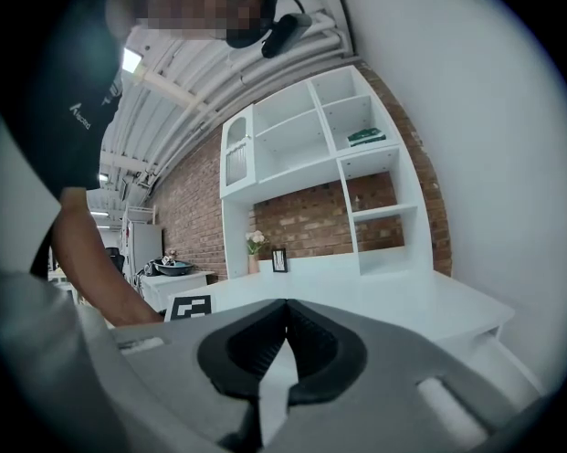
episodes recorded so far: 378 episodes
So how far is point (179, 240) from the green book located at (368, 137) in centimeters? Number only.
240.4

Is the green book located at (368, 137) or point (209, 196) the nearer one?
green book located at (368, 137)

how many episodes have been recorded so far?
378 episodes have been recorded so far.

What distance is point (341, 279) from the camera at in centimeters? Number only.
51.3

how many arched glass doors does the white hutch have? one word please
one

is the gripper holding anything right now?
no, the gripper doesn't seem to be holding anything.

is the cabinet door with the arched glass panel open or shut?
it's shut

